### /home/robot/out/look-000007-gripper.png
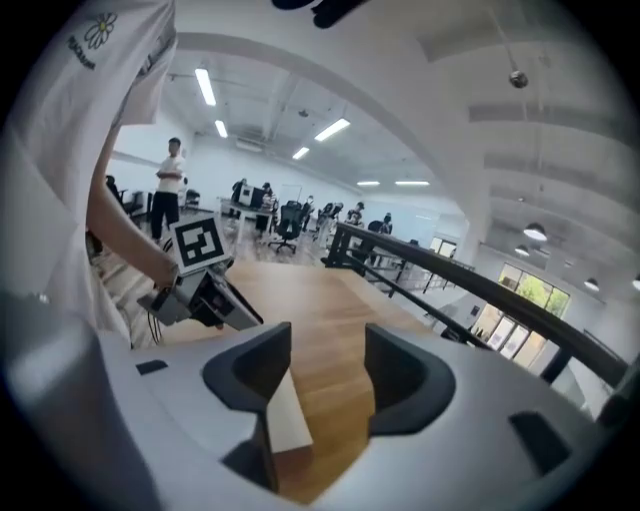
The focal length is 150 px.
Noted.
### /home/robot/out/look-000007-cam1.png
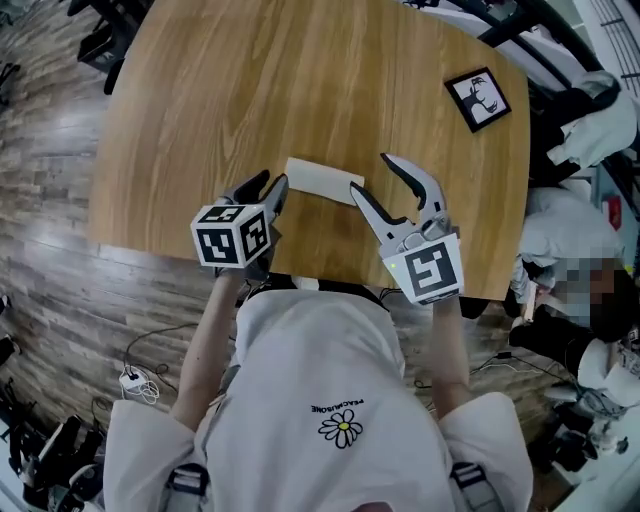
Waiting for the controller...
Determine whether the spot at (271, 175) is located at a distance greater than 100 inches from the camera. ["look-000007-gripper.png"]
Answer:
yes
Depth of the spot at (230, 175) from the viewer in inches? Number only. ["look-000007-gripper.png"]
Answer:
194.3
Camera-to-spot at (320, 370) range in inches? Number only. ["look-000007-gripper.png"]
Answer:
10.2
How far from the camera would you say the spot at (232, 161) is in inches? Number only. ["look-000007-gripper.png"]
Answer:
190.1
